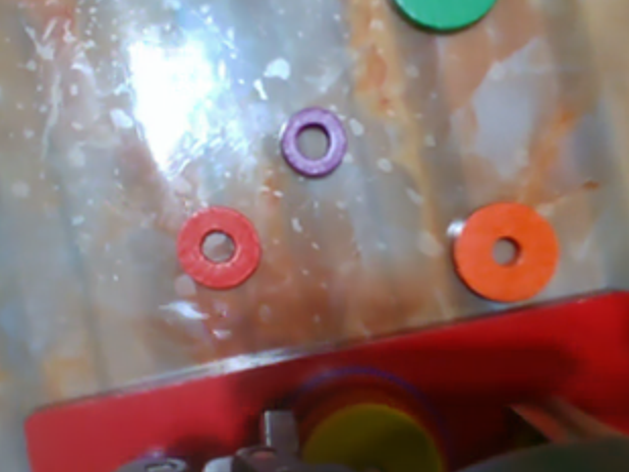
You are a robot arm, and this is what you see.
Input: The surface at (167, 306) — depth (centimeters)? Use a full sentence.
Output: From the lens, the surface at (167, 306) is about 27.1 cm away.
Input: Range to the surface at (365, 186) (centimeters)? Use a full sentence.
Output: The distance from the camera to the surface at (365, 186) is 27.6 cm.
Input: What distance separates the surface at (88, 291) from the camera (centimeters)? Use a full sentence.
Output: The photo places the surface at (88, 291) at a depth of 26.9 cm.
